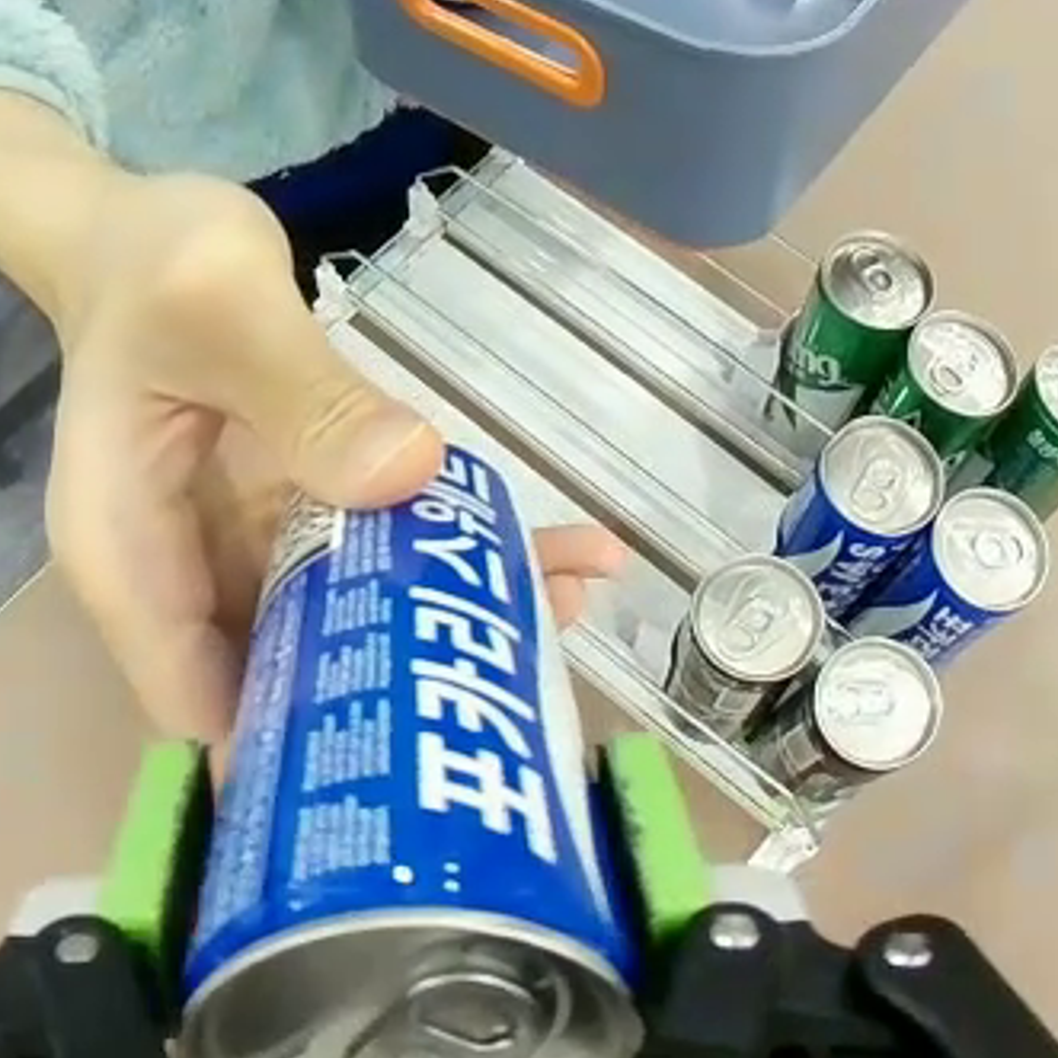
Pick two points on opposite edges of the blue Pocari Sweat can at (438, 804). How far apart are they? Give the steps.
Actual size ≈ 4.1 cm
Edge pixels: (219, 822), (589, 793)
Size in pixels = √((589 − 219)² + (822 − 793)²) = 371 px
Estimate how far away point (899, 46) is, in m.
0.356
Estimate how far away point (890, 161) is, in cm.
66.9
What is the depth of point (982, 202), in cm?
65.3
